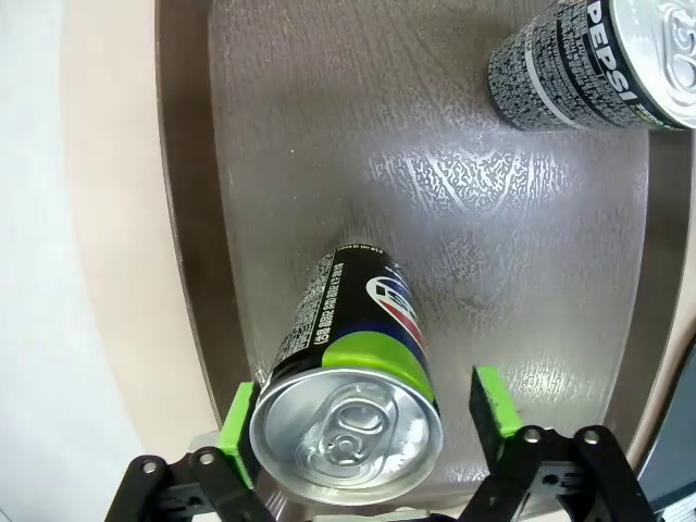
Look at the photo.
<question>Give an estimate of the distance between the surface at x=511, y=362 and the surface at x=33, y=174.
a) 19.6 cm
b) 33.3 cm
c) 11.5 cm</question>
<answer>b)</answer>
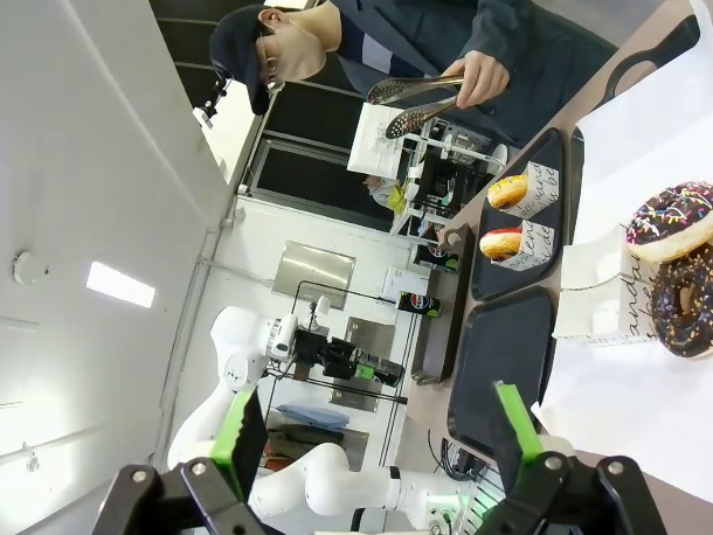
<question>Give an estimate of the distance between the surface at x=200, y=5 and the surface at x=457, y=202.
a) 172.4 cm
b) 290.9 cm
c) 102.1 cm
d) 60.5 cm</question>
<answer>b)</answer>
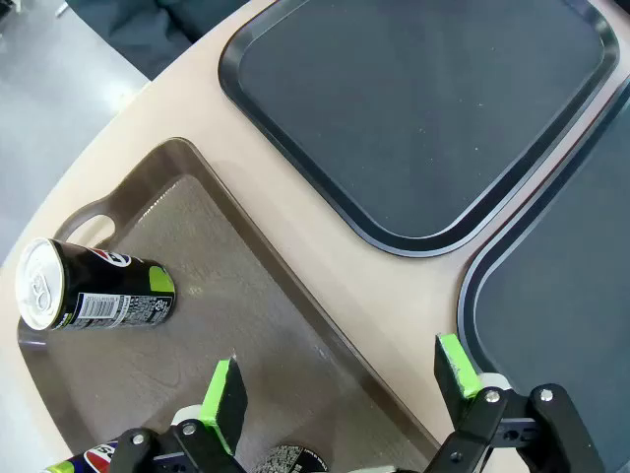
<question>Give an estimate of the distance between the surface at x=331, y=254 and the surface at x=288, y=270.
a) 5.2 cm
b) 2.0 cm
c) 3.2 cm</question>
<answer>c)</answer>
